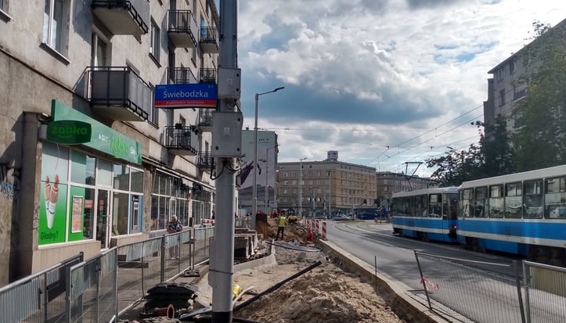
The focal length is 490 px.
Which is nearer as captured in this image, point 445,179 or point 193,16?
point 193,16

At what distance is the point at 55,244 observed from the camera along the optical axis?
38.9 ft

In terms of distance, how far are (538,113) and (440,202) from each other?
6796 mm

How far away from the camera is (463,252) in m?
22.4

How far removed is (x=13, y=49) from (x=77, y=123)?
2095mm

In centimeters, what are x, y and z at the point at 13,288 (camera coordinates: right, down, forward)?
(-192, 91, 345)

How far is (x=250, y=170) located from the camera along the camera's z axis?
5141 centimetres

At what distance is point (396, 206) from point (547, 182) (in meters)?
20.5

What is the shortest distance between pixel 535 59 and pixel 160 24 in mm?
22654

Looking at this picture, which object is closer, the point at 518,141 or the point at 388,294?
the point at 388,294

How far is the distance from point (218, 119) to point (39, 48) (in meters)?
7.00

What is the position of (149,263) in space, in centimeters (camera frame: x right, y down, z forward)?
(-244, 186, 883)

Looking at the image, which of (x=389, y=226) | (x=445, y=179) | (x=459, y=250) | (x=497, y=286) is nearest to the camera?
(x=497, y=286)

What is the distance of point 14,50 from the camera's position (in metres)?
10.3

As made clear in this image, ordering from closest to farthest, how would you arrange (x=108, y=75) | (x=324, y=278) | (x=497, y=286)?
1. (x=497, y=286)
2. (x=324, y=278)
3. (x=108, y=75)

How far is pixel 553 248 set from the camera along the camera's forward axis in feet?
49.3

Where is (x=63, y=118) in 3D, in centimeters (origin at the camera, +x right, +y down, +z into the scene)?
(-534, -105, 1182)

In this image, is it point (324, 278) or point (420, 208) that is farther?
point (420, 208)

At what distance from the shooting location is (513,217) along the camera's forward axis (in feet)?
58.1

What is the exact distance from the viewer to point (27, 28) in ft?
35.6

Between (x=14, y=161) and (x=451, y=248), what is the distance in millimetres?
20771

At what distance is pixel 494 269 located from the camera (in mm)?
6936

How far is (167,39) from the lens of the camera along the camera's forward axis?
24.4 meters
